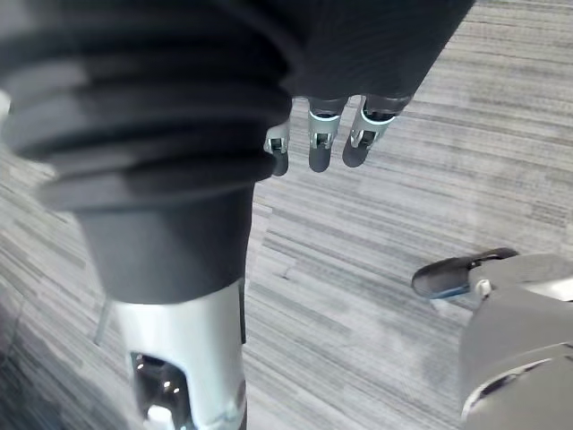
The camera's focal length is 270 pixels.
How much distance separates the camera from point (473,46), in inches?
21.5 in
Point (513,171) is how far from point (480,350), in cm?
49.0 cm
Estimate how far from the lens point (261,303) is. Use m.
0.700 m
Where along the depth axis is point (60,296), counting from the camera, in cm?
105.6 cm
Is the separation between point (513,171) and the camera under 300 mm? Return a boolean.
false
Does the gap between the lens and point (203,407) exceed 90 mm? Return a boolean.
false
